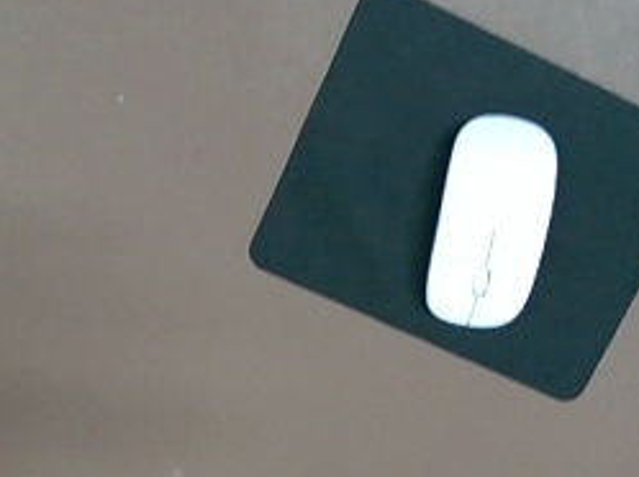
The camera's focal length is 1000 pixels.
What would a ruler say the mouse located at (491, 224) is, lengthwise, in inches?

about 4.5 in

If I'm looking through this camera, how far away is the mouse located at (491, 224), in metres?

about 0.529 m

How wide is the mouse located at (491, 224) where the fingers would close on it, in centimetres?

about 5.8 cm

